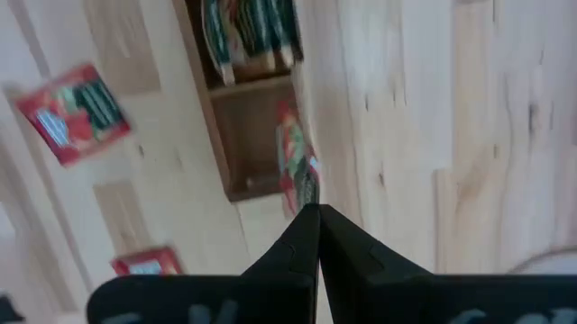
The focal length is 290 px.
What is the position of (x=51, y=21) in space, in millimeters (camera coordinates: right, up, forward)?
(-197, 118, 240)

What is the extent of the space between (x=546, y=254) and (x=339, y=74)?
311mm

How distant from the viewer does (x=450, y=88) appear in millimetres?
272

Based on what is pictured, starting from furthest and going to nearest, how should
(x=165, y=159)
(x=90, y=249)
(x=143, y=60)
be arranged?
(x=90, y=249) > (x=165, y=159) > (x=143, y=60)

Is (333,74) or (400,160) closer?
(333,74)

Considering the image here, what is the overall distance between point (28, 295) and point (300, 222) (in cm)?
37.5

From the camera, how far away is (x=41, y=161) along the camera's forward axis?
0.270 metres

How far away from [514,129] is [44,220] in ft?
1.549

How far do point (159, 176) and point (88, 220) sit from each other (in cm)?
8.7

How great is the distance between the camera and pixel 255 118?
0.263m

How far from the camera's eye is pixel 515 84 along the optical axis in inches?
10.79

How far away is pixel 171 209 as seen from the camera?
0.289 metres

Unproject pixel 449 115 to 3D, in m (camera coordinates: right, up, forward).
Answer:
(0.153, 0.047, 0.279)

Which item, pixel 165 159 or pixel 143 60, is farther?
pixel 165 159

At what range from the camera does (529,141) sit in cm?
29.0

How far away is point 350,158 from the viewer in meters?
0.286

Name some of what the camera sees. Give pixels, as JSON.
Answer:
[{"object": "sachet", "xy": [299, 178]}]

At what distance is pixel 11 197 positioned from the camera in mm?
277
